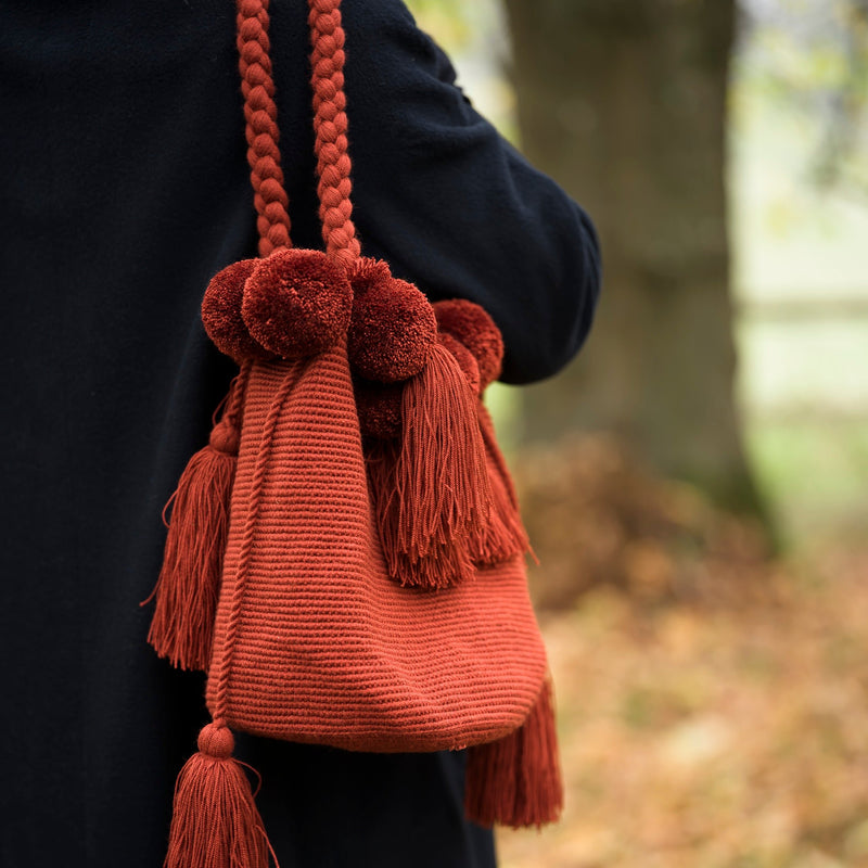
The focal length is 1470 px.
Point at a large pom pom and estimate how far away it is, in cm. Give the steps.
Pixel: (388, 326)
Endpoints: (377, 262), (398, 381)
Span in pixels = sqrt((398 - 377)**2 + (381 - 262)**2) = 121 px
Actual span ~ 7.5 cm
Distance = focal length * actual span / span in pixels = 1470 * 7.5 / 121 = 91.1 cm
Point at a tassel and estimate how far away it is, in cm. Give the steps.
Pixel: (194, 554)
Endpoints: (175, 665), (225, 416)
Span in pixels = sqrt((225 - 175)**2 + (665 - 416)**2) = 254 px
Actual span ~ 16.1 cm
Distance = focal length * actual span / span in pixels = 1470 * 16.1 / 254 = 93.2 cm
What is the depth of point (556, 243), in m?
1.05
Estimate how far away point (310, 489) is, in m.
0.88
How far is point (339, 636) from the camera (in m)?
0.87
